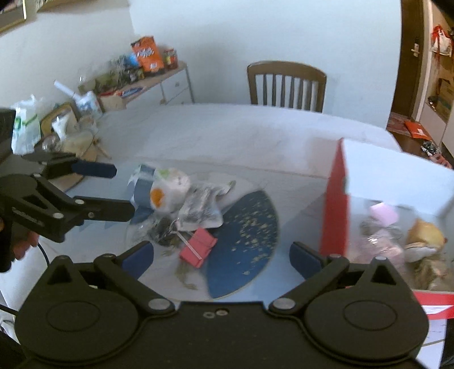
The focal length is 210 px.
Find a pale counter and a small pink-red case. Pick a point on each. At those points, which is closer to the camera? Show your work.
Pale counter: at (227, 133), depth ≈ 50.9 cm
Small pink-red case: at (198, 247), depth ≈ 27.8 cm
Depths: 27.8 < 50.9
Answer: small pink-red case
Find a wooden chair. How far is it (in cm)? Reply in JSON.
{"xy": [287, 70], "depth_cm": 97.2}
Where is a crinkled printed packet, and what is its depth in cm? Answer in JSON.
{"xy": [203, 208], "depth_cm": 32.8}
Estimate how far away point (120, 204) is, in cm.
17.2
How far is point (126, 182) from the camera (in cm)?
42.7
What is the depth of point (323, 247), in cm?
24.4
